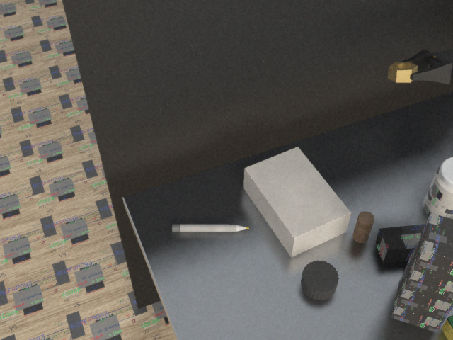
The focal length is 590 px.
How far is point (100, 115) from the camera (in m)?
1.097
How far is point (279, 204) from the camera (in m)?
1.030
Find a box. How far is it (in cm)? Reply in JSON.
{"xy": [296, 201], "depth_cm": 103.4}
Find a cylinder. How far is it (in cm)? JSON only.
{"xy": [363, 227], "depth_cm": 101.4}
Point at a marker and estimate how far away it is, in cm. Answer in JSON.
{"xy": [208, 228], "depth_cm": 105.6}
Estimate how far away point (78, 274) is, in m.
1.752
